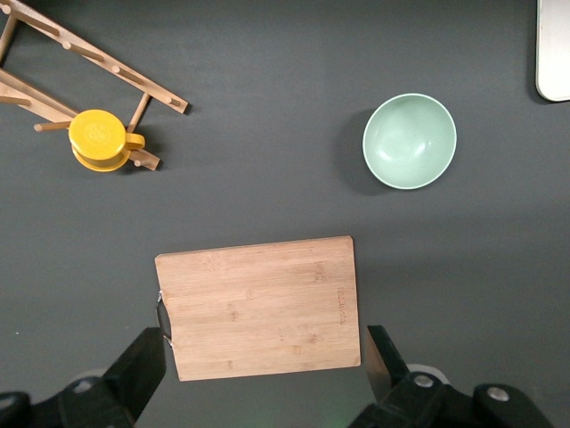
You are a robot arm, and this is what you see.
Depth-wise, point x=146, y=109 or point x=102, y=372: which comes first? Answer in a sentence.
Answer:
Point x=146, y=109 is nearer the lens.
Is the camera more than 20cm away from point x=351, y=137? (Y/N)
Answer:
Y
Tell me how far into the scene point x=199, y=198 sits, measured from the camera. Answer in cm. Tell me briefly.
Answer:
About 56.7cm.
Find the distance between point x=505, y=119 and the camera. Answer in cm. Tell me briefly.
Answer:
About 53.7cm.
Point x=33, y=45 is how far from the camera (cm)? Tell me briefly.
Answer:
Depth: 52.1cm.
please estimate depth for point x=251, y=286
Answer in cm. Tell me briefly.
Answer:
Around 58.3cm.
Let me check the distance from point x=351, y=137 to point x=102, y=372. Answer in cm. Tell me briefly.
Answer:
~61.2cm
